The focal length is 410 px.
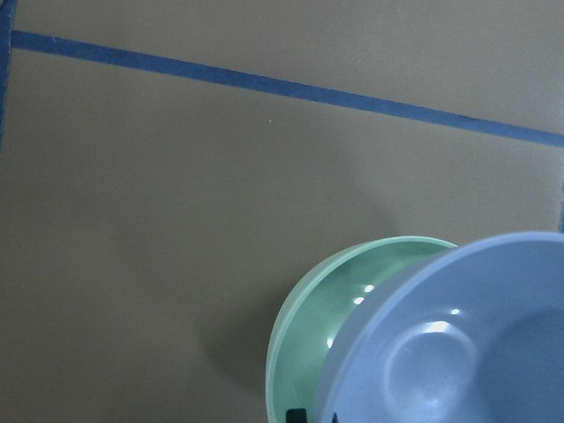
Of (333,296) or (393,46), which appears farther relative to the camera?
(393,46)

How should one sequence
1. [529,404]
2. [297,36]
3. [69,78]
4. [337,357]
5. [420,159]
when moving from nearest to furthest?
[337,357], [529,404], [69,78], [297,36], [420,159]

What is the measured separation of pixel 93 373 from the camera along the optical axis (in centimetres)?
23.8

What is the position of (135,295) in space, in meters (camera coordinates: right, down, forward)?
(-0.086, 0.049, 0.240)

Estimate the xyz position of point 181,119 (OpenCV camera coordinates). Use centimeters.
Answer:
(-5.9, -5.4, 24.1)

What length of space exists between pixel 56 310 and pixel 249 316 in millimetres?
110

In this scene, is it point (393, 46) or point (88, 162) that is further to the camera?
point (393, 46)

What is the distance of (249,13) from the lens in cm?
24.8

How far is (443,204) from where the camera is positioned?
11.11 inches

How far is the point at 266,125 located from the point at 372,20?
9.8cm

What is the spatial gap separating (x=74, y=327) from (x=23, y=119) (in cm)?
12.0

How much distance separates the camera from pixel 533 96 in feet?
0.967

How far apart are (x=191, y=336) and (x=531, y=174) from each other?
0.262 m

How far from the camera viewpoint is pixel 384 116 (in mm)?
269

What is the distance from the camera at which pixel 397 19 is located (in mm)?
269

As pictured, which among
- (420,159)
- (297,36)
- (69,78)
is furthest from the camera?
(420,159)

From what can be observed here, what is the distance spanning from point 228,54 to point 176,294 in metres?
0.147

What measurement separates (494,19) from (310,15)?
0.134 m

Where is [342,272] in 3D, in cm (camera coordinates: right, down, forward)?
(3.6, 3.6, 24.6)

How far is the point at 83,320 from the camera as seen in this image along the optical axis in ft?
0.771

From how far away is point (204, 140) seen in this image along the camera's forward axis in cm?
24.5

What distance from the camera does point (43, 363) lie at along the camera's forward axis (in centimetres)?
23.2

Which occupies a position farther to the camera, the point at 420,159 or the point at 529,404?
the point at 420,159
